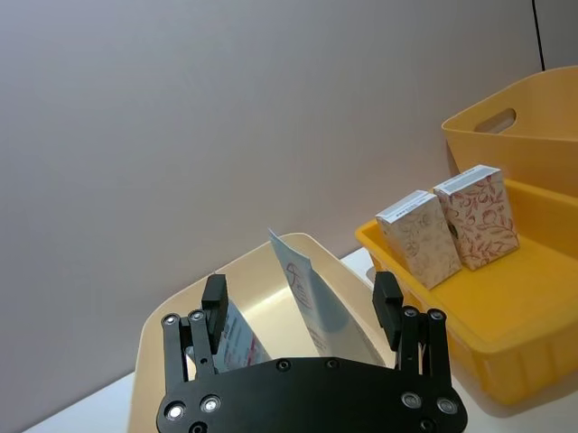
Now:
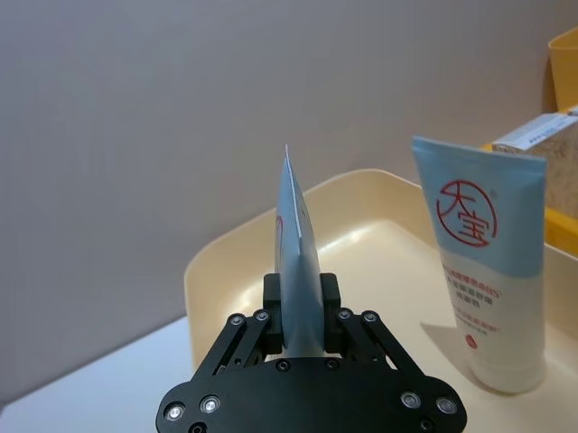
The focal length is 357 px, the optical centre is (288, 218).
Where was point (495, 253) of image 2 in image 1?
[316, 315]
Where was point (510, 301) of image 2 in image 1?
[334, 349]
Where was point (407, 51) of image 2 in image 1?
[321, 139]
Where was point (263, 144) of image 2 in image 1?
[206, 219]
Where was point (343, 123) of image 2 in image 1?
[273, 197]
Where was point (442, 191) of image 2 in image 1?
[287, 269]
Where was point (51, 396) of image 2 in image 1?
out of view
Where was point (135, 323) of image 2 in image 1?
[107, 372]
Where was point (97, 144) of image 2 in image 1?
[72, 227]
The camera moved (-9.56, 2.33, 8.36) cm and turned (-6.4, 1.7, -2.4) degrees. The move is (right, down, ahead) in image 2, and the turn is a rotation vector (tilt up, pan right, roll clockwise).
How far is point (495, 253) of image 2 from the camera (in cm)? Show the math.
In image 1: (316, 315)
Lens distortion: small
Without the rotation = (316, 315) rotated by (6.4, -1.7, 2.4) degrees = (302, 274)
Shift in x = 302 − 495 = -193 px
Pixels from centre = 302 − 288 = 14 px
Depth = (focal length × move right − pixels from centre × move ahead) / shift = (357 × (-9.56) − 14 × 8.36) / (-193) = (-3412.92 − 117.04) / (-193) = -3529.96 / (-193) = 18.3 cm
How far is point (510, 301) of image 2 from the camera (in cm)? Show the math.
In image 1: (334, 349)
Lens distortion: small
Without the rotation = (334, 349) rotated by (6.4, -1.7, 2.4) degrees = (317, 307)
Shift in x = 317 − 510 = -193 px
Pixels from centre = 317 − 288 = 29 px
Depth = (focal length × move right − pixels from centre × move ahead) / shift = (357 × (-9.56) − 29 × 8.36) / (-193) = (-3412.92 − 242.44) / (-193) = -3655.36 / (-193) = 18.9 cm
